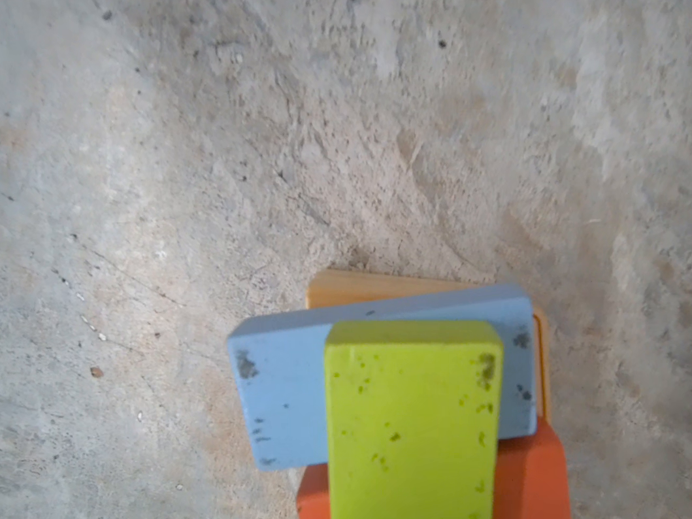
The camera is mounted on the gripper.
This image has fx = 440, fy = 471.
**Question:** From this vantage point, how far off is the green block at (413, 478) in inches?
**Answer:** around 2.8in

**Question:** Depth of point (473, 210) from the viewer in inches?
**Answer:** around 5.4in

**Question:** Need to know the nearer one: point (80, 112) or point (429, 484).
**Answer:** point (429, 484)

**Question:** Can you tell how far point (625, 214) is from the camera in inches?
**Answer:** around 5.2in

